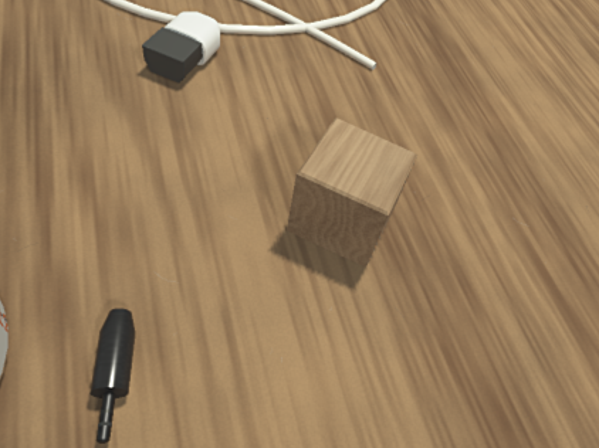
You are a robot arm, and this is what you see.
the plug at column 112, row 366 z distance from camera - 15.0 cm
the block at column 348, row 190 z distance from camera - 17.0 cm
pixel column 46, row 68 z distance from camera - 23.8 cm
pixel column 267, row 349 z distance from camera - 16.8 cm
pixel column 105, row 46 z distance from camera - 25.3 cm
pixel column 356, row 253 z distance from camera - 18.9 cm
